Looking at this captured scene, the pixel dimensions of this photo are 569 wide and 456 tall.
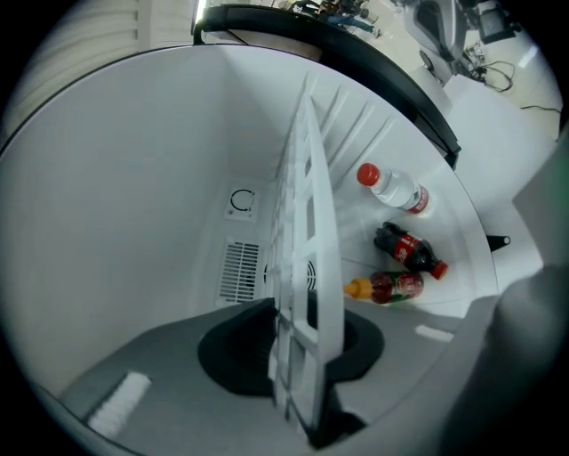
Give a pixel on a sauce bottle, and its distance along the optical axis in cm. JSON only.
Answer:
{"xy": [388, 288], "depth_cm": 17.5}

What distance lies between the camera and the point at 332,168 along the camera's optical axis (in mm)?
218

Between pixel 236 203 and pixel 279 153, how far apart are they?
110 mm

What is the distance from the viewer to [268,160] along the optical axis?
0.208 metres

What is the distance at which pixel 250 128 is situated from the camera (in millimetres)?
158

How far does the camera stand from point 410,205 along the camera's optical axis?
0.183m

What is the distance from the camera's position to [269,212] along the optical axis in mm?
233

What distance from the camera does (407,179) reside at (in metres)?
0.170

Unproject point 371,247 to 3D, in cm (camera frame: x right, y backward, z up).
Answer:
(18.3, -25.8, -4.7)

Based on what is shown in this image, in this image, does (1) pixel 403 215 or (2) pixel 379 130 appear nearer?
(2) pixel 379 130

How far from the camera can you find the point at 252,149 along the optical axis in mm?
187

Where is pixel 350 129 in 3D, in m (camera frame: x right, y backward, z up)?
(0.092, -0.156, 0.137)

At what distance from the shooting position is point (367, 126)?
148 mm

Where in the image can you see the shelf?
(306,223)

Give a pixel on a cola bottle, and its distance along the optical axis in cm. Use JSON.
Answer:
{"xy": [410, 251], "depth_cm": 18.8}

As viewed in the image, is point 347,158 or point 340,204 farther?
point 340,204

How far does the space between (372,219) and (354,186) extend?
0.097 metres

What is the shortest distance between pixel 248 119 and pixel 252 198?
0.411 feet

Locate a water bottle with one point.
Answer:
[395, 189]

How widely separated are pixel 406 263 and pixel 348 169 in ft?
0.670
